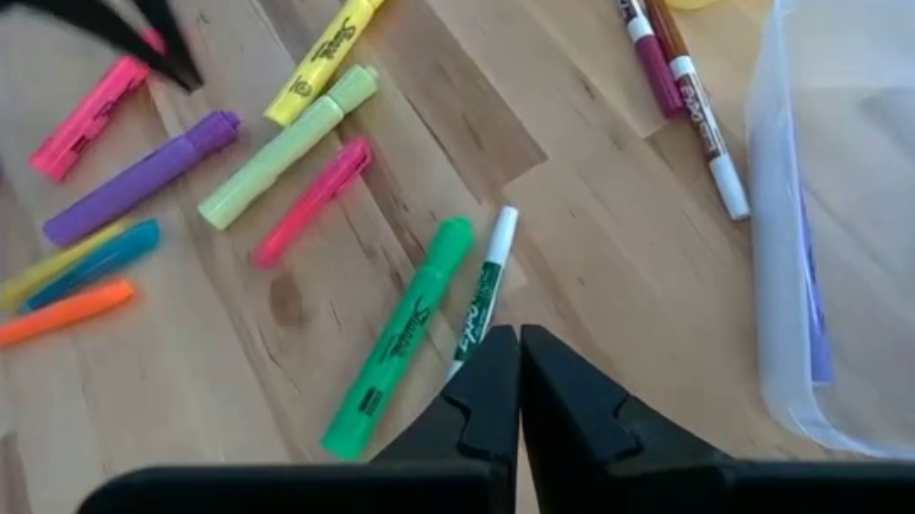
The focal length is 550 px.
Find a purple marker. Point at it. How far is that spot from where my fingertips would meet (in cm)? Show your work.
Where the fingertips would meet: at (524, 346), depth ≈ 10.9 cm
Purple marker: at (131, 186), depth ≈ 30.1 cm
Ahead = object depth - fingertip depth = 30.1 - 10.9 = 19.2 cm
Right of the fingertips ≈ -19.9 cm
Down from the fingertips ≈ -5.5 cm
Total distance = sqrt(ahead^2 + right^2 + down^2) = sqrt(19.2^2 + (-19.9)^2 + (-5.5)^2) = 28.2 cm
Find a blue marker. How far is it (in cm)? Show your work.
Pixel: (115, 254)
Edges: (21, 310), (159, 229)
Apparent span = sqrt((159 - 21)^2 + (310 - 229)^2) = 160 px
True span ≈ 9.0 cm
Depth = focal length * true span / apparent span = 550 * 9.0 / 160 = 30.9 cm
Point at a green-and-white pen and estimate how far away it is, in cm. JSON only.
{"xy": [481, 311], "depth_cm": 25.0}
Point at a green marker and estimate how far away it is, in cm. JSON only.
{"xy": [345, 440], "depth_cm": 23.5}
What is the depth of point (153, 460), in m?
0.26
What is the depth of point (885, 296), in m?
0.23
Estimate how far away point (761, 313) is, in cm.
23.6
